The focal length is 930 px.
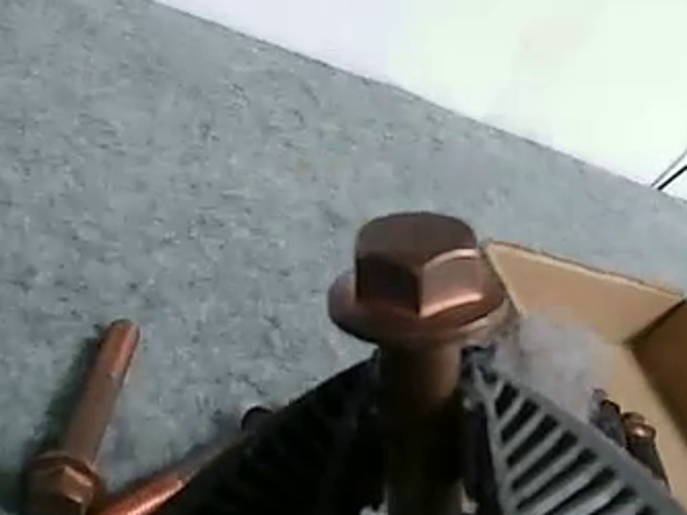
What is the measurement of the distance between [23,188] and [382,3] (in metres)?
0.283

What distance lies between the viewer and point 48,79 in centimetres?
38.6

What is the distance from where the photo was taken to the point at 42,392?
26.9 cm

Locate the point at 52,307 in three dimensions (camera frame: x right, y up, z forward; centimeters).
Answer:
(-8.7, -1.5, 29.4)

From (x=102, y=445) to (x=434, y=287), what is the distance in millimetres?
175

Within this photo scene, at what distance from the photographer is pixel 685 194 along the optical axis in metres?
0.756

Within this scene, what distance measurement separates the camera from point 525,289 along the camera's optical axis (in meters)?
0.418

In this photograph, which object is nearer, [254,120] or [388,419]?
[388,419]

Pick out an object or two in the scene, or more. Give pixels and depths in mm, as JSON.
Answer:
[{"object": "copper bolt", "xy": [419, 281], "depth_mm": 115}]

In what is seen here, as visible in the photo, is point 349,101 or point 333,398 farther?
point 349,101

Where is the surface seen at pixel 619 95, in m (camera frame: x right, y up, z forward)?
(0.204, 0.120, 0.671)

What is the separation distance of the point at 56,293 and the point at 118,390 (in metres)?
0.044

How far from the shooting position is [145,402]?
28.6 cm

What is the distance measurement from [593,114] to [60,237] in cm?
46.1

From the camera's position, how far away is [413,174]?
1.675 ft

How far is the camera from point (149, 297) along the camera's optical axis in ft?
1.053

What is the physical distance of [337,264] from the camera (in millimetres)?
399

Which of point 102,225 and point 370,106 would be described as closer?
point 102,225
